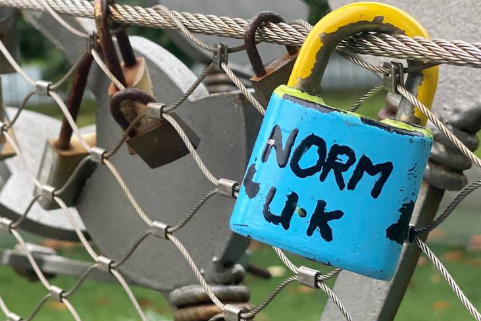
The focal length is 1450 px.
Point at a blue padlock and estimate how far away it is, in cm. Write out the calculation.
Position in the image: (338, 160)
Edge pixels: (316, 261), (368, 5)
Size in pixels = √((368 − 316)² + (261 − 5)²) = 261 px
True size ≈ 7.4 cm
Depth = focal length × true size / size in pixels = 1450 × 7.4 / 261 = 41.1 cm
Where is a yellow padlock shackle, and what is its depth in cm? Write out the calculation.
Position in the image: (352, 27)
Edge pixels: (301, 47), (430, 36)
Size in pixels = √((430 − 301)² + (47 − 36)²) = 129 px
True size ≈ 3.8 cm
Depth = focal length × true size / size in pixels = 1450 × 3.8 / 129 = 42.7 cm
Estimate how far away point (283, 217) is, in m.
0.42
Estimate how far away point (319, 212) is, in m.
0.41
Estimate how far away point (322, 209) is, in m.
0.41
